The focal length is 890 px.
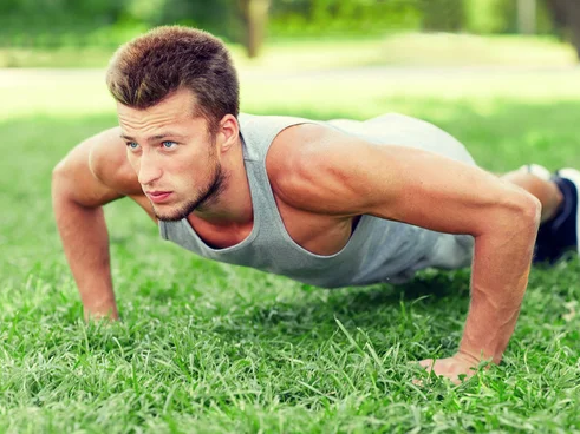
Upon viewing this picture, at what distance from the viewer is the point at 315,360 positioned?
3126mm

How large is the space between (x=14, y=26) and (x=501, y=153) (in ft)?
89.3

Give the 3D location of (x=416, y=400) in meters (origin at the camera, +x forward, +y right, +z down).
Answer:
(2.76, 0.39, 0.57)

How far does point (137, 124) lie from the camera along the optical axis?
2918mm

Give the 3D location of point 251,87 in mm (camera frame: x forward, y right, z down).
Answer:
(16850, -734, -2437)

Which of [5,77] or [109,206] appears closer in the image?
[109,206]

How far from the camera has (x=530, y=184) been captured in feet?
13.9

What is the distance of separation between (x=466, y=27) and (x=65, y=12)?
25588 mm

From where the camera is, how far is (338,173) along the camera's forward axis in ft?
9.56

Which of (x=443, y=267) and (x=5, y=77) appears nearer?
(x=443, y=267)

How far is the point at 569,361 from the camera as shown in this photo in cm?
313

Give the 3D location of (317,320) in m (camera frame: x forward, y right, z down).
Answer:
(3.76, 0.11, 0.43)

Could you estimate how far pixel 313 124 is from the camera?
3130 mm

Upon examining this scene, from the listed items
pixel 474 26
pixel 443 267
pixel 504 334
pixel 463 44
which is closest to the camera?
pixel 504 334

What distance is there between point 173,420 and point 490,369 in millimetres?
1153

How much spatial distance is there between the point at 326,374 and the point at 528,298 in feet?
4.81

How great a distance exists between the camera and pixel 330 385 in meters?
2.90

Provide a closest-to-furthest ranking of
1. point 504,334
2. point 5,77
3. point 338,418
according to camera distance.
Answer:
point 338,418 → point 504,334 → point 5,77

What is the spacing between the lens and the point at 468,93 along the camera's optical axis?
14.6 metres

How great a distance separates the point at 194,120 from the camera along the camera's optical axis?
9.69 ft

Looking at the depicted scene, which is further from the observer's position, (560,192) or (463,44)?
(463,44)

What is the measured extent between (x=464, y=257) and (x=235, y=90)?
1502 mm

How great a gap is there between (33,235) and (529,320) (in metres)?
3.43
